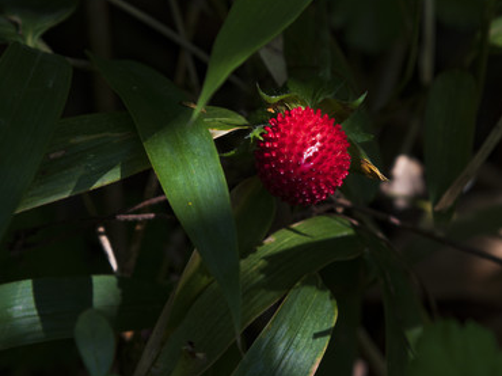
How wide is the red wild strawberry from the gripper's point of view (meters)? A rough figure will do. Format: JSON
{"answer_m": 0.01}
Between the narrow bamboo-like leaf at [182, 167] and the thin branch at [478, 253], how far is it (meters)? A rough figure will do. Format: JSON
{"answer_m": 0.05}
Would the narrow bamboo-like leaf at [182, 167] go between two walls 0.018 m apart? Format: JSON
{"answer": true}
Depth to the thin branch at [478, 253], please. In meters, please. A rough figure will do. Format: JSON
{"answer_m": 0.15}
